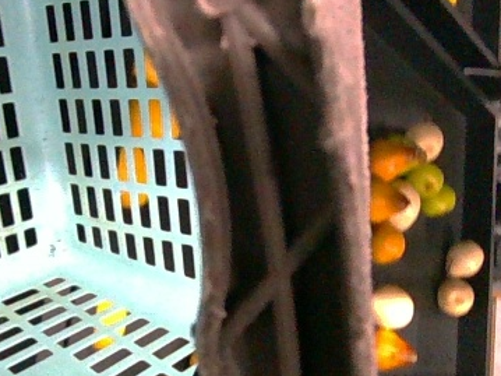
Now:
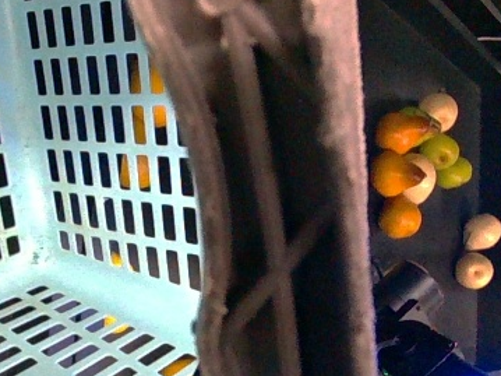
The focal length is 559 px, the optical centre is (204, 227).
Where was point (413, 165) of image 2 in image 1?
[399, 192]
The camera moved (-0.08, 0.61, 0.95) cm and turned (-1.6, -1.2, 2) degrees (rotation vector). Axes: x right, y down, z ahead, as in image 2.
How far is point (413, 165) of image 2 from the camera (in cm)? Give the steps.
Same point in image 1: (399, 192)
Lens distortion: small
With the camera's turn undone = (399, 192) rotated by (1.6, 1.2, -2) degrees = (411, 169)
Parallax in y = 169 - 165 = 4 px, too small to triangulate
Depth by eye ≈ 91.4 cm
